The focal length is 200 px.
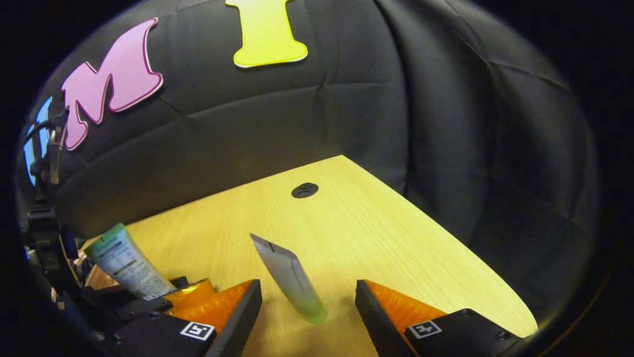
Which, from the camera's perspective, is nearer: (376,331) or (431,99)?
(376,331)

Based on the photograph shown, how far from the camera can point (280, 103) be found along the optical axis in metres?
0.414

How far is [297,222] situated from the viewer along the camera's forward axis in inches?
11.82

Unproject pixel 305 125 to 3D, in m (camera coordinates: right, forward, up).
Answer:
(-0.027, 0.461, 0.146)

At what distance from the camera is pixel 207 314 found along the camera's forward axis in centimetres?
7.3

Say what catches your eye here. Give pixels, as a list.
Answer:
- white tube [290, 275]

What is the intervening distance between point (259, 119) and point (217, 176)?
18.8cm

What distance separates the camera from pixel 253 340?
0.117 metres

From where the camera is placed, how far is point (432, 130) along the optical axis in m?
0.492

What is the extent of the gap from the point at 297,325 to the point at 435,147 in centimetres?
58.3

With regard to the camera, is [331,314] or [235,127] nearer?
[331,314]

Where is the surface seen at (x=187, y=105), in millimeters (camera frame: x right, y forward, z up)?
(-272, 333, 188)

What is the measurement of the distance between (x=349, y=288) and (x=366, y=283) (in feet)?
0.176

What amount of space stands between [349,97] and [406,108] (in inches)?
7.84

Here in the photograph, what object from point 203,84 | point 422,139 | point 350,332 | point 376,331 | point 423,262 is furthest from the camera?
point 422,139

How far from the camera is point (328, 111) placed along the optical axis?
0.463 m

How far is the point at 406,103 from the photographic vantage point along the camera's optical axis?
0.520m

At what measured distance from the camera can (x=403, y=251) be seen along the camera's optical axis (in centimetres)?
19.9
